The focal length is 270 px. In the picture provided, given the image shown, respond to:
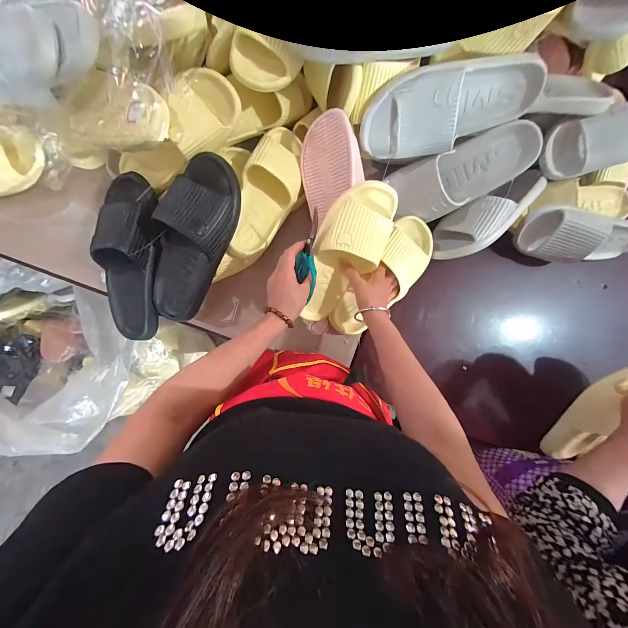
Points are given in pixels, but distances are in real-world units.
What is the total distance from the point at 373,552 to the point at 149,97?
1.788 ft

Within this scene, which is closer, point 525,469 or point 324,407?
point 324,407

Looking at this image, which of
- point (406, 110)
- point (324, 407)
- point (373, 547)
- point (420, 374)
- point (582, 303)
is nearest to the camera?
point (373, 547)

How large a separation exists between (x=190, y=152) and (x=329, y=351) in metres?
0.415

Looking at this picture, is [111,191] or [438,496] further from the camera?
[111,191]

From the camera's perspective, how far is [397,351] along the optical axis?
0.391 metres

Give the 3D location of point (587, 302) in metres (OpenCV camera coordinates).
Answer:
(0.602, -0.026, 0.591)

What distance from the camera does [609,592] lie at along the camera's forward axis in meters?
0.267

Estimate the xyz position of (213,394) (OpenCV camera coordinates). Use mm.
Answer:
(-126, 101, 336)

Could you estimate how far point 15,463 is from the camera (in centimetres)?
120.3

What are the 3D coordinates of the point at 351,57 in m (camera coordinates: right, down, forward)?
(0.056, -0.379, 0.398)

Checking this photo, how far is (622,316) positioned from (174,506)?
2.878 feet

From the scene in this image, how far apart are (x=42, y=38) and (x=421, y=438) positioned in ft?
2.239

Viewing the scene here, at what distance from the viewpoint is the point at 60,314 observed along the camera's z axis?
89.6 cm

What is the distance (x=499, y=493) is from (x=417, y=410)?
1.032ft

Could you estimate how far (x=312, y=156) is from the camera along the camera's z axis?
46.9cm

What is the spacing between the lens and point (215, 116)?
42.7cm

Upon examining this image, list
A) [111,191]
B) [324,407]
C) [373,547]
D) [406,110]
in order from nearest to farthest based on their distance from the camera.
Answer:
1. [373,547]
2. [324,407]
3. [406,110]
4. [111,191]

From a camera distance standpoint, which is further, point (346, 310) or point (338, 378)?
point (346, 310)

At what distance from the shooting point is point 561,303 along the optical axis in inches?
23.73

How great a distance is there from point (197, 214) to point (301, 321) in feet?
0.858

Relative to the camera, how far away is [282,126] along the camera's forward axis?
0.494 metres

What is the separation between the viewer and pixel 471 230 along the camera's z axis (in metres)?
0.482
